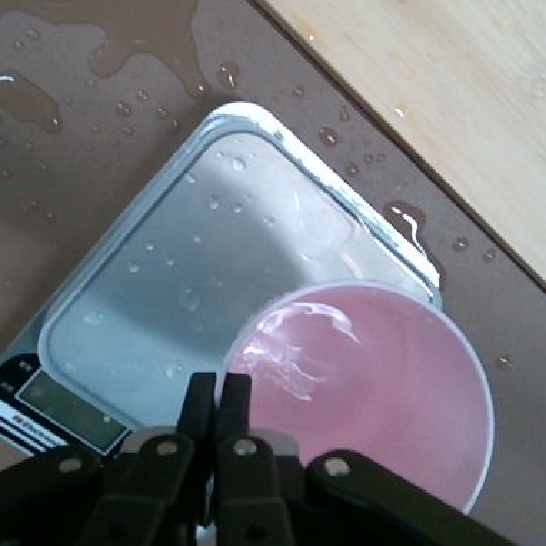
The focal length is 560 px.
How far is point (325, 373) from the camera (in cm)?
20.4
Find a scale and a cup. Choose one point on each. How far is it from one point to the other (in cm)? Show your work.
Scale: pixel (207, 269), depth ≈ 24.1 cm
Cup: pixel (365, 390), depth ≈ 19.7 cm
Gap in the image plane ≈ 7.1 cm
Depth gap = 24.1 − 19.7 = 4.4 cm
Distance = √(gap in the image plane² + depth gap²) = √(7.1² + 4.4²) = 8.4 cm
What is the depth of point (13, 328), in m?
0.276
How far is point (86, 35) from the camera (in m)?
0.246
